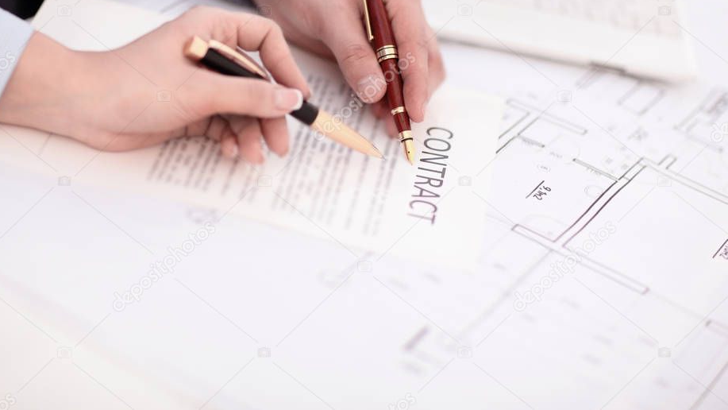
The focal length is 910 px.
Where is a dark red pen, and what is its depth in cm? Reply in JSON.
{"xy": [387, 62], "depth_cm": 55.8}
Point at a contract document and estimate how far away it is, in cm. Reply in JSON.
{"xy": [297, 179], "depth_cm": 53.6}
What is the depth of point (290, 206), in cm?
52.2
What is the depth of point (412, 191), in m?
0.53
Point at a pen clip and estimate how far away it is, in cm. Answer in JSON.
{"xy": [239, 57], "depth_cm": 53.1}
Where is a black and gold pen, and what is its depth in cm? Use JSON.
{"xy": [254, 70], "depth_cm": 53.4}
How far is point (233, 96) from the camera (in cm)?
51.6
